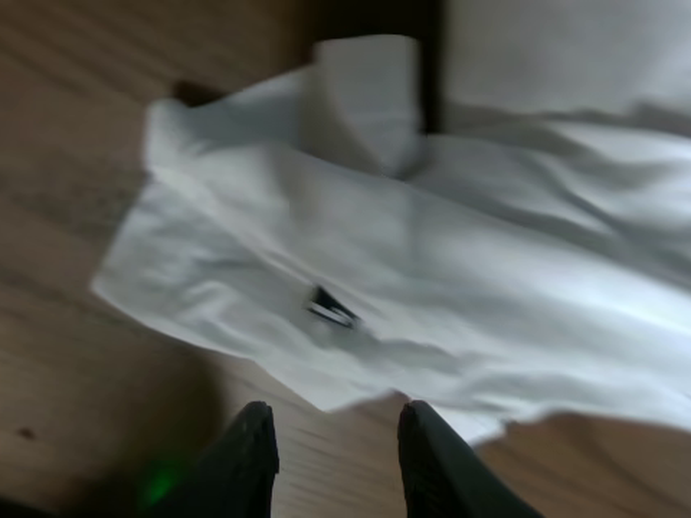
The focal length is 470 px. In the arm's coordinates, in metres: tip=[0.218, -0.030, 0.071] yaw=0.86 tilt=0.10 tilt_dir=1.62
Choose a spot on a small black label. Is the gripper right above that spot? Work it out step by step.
Small black label: pixel (324, 307)
Spot straight below the gripper: (321, 280)
Gap right in the picture ≈ 0.001 m
Gap up in the picture ≈ -0.012 m
Picture right, in the arm's axes = (cos(yaw), sin(yaw)) = (cos(0.86), sin(0.86)) = (0.652, 0.758)
Picture up, in the arm's axes = (-sin(yaw), cos(yaw)) = (-0.758, 0.652)
Move = gap right × picture right + gap up × picture up = 0.001 × (0.652, 0.758) + (-0.012) × (-0.758, 0.652) = (0.010, -0.007) m
Target = tip + move = (0.218, -0.030) + (0.010, -0.007) = (0.228, -0.037) m
Distance to move = √(0.010² + (-0.007)²) = 0.012 m
Lined up (within 0.02 m)? 0.012 < 0.02, so yes
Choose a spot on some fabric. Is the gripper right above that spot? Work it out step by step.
Fabric: pixel (560, 275)
Spot straight below the gripper: (321, 280)
Gap right in the picture ≈ 0.083 m
Gap up in the picture ≈ 0.002 m
Picture right, in the arm's axes = (cos(yaw), sin(yaw)) = (cos(0.86), sin(0.86)) = (0.652, 0.758)
Picture up, in the arm's axes = (-sin(yaw), cos(yaw)) = (-0.758, 0.652)
Move = gap right × picture right + gap up × picture up = 0.083 × (0.652, 0.758) + 0.002 × (-0.758, 0.652) = (0.053, 0.064) m
Target = tip + move = (0.218, -0.030) + (0.053, 0.064) = (0.271, 0.034) m
Distance to move = √(0.053² + 0.064²) = 0.083 m
Lined up (within 0.02 m)? 0.083 ≥ 0.02, so no
